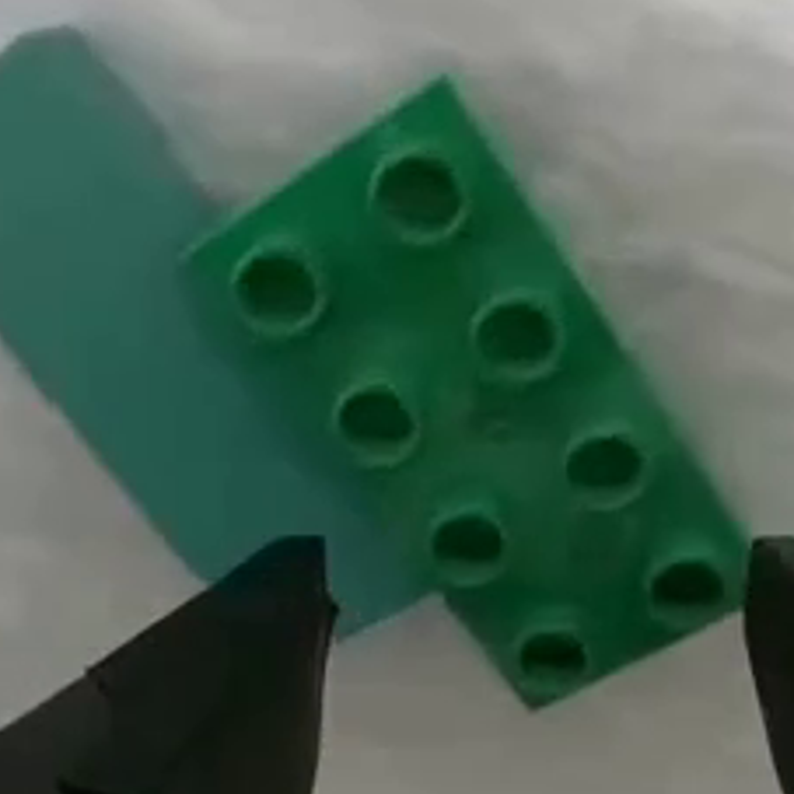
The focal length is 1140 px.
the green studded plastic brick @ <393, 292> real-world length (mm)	62
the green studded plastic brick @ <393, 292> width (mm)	29
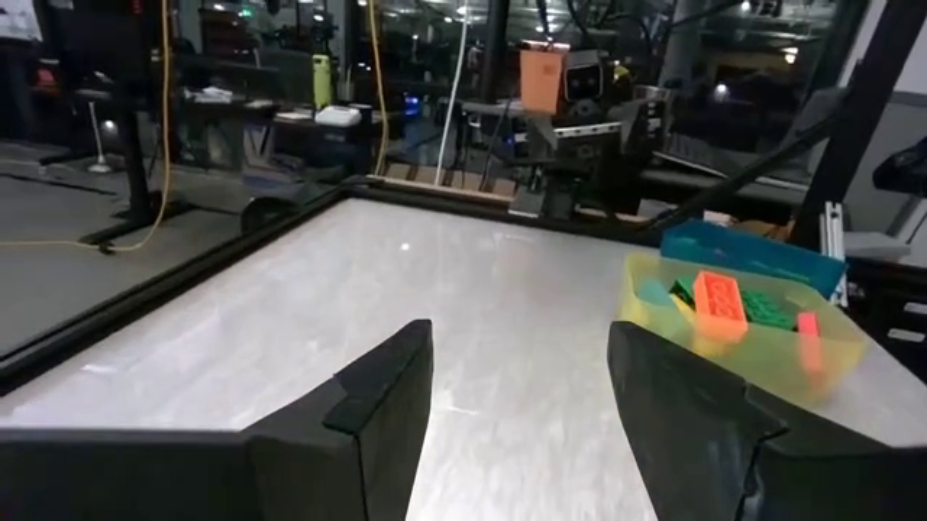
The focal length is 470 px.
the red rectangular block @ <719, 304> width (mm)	42
